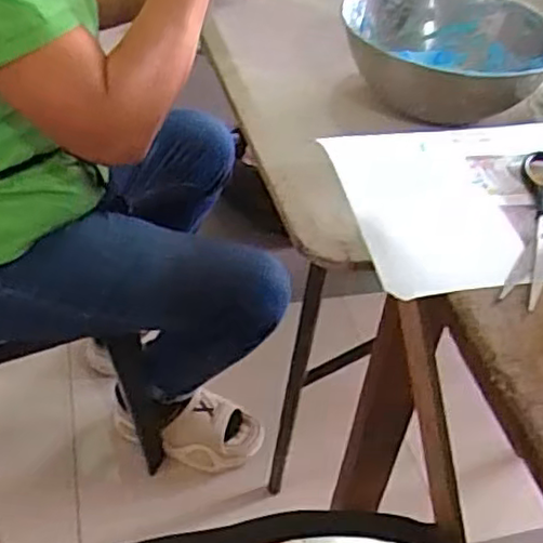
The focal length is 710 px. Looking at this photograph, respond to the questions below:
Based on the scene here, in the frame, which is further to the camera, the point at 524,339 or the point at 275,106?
the point at 275,106

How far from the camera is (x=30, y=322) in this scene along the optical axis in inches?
34.67

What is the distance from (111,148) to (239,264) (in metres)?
0.270

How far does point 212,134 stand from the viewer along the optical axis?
4.027 ft

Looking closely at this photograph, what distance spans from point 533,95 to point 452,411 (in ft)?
2.540

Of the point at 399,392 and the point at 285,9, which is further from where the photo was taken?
the point at 285,9

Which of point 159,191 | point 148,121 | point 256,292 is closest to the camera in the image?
point 148,121

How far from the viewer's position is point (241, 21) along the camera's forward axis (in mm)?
1032

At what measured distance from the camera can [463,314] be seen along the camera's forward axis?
402 mm

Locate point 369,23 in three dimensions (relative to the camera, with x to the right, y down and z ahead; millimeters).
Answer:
(119, -302, 855)

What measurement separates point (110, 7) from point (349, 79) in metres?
0.427

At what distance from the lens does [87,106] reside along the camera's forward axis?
2.204 feet

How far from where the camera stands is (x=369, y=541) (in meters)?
0.354

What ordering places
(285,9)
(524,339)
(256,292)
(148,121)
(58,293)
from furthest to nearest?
(285,9) → (256,292) → (58,293) → (148,121) → (524,339)

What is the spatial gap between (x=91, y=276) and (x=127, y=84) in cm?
25.8

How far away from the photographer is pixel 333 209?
0.646 metres

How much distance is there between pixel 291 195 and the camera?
0.673 meters

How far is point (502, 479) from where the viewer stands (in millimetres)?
1333

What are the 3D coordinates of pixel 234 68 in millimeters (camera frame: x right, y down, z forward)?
(-46, -250, 867)

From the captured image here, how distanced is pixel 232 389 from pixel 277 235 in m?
0.512

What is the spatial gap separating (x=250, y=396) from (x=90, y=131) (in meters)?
0.693

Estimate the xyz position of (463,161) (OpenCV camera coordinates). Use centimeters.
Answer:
(13.9, -8.0, 51.1)
